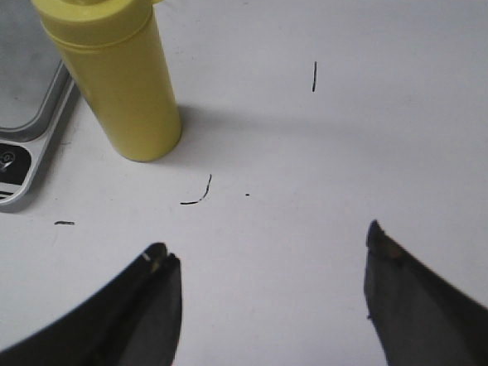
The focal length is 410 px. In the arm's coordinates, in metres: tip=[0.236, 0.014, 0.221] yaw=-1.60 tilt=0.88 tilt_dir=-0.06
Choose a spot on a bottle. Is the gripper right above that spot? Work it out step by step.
Bottle: at (96, 13)
Going straight down, the gripper lands at: (264, 344)
Offset right in the picture ≈ -0.088 m
Offset up in the picture ≈ 0.145 m
Picture right, in the arm's axes = (cos(yaw), sin(yaw)) = (cos(-1.60), sin(-1.60)) = (-0.029, -1.000)
Picture up, in the arm's axes = (-sin(yaw), cos(yaw)) = (1.000, -0.029)
Move = offset right × picture right + offset up × picture up = -0.088 × (-0.029, -1.000) + 0.145 × (1.000, -0.029) = (0.148, 0.084) m
Target = tip + move = (0.236, 0.014) + (0.148, 0.084) = (0.384, 0.098) m
Distance to move = √(0.148² + 0.084²) = 0.170 m
Lined up (within 0.02 m)? 0.170 ≥ 0.02, so no
